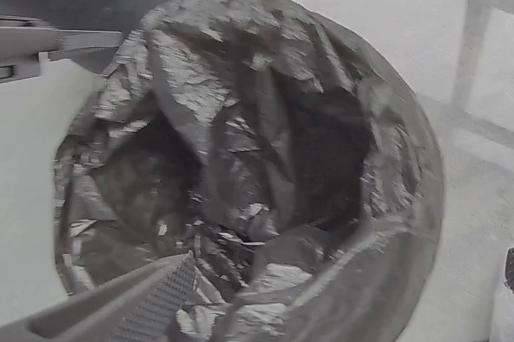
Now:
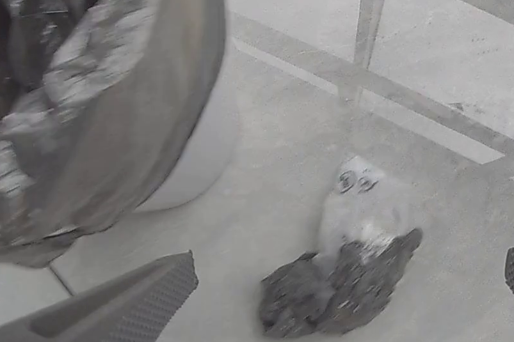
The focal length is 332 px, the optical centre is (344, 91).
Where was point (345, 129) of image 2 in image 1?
[507, 219]
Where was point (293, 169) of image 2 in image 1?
[458, 259]
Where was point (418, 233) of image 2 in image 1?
out of view
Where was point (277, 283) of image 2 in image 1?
out of view
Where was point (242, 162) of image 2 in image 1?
hidden
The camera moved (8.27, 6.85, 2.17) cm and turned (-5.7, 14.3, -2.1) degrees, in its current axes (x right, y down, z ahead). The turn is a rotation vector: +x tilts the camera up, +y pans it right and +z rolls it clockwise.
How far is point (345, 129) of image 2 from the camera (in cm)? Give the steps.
Match in image 1: (507, 219)
Lens distortion: too large to triangulate
Depth by eye ≈ 34.9 cm
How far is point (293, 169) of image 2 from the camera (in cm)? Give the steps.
Match in image 1: (458, 259)
Lens distortion: too large to triangulate
Depth by eye ≈ 33.6 cm
